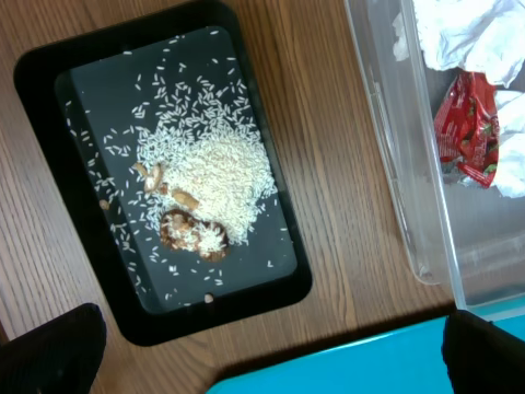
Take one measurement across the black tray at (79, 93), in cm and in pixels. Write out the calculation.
Physical size: about 28.0 cm
Edge pixels: (118, 25), (208, 326)
Size in the image = sqrt((208 - 118)^2 + (326 - 25)^2) = 314 px
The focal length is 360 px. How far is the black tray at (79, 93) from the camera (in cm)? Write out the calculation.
Distance = focal length * physical size / size in the image = 360 * 28.0 / 314 = 32.1 cm
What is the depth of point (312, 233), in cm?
36.0
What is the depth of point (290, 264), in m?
0.363
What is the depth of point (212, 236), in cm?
33.6
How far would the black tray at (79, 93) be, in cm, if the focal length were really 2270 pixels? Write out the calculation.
Distance = focal length * physical size / size in the image = 2270 * 28.0 / 314 = 202.4 cm
